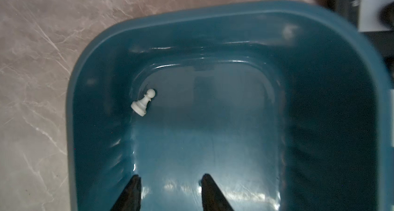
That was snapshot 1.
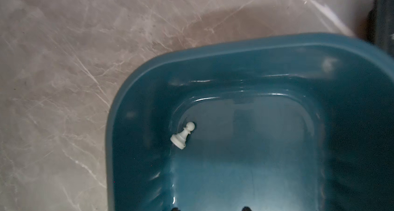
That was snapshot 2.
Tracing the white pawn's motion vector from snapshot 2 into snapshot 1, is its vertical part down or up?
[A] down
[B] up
[B] up
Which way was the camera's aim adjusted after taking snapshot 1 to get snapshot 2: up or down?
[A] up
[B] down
[A] up
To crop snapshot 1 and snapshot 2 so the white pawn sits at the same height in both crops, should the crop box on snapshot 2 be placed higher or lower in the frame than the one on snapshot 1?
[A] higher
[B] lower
[B] lower
